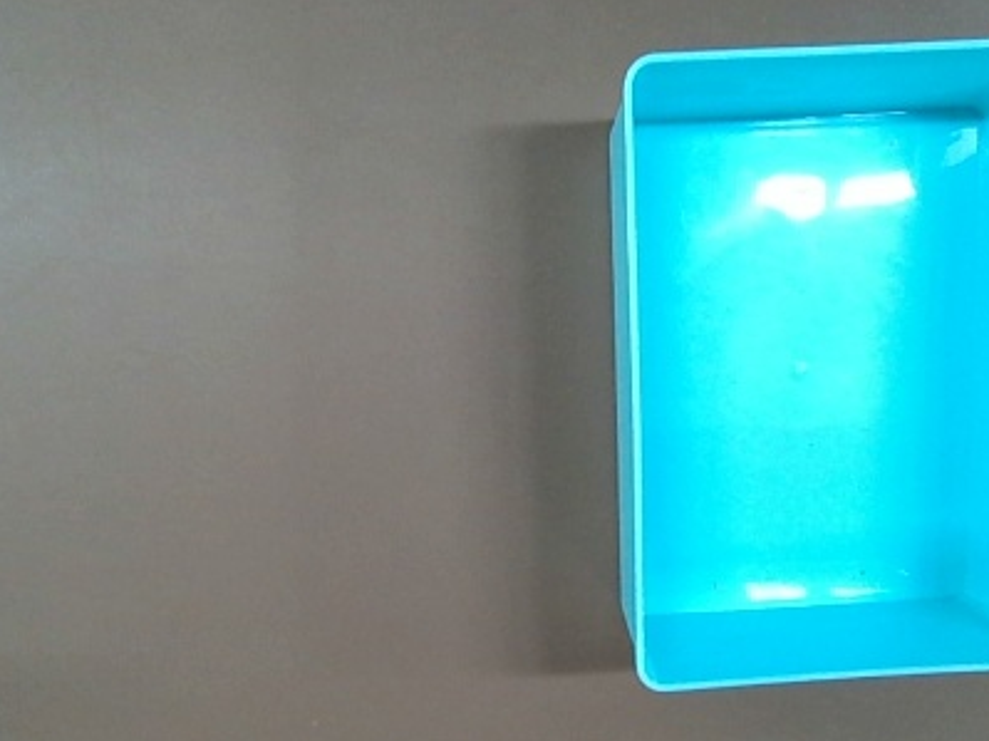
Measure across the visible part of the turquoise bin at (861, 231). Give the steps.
Actual size ≈ 32.7 cm
Edge pixels: (862, 44), (877, 676)
Apparent size = √((877 − 862)² + (676 − 44)²) = 632 px
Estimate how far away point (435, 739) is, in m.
0.626
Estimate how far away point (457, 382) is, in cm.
58.6
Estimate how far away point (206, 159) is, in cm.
55.9
